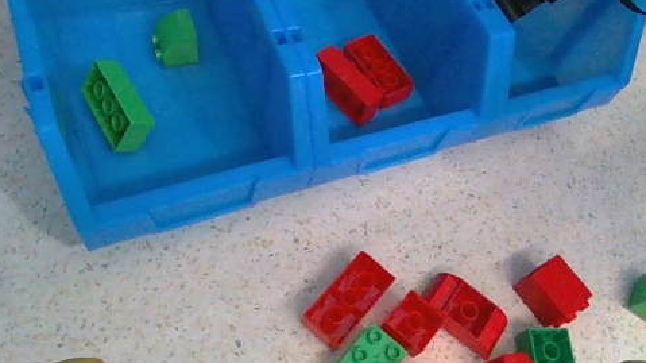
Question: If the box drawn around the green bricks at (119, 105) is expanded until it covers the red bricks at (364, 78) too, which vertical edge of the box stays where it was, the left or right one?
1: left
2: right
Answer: 1: left

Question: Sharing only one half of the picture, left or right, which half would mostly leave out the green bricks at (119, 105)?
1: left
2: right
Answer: 2: right

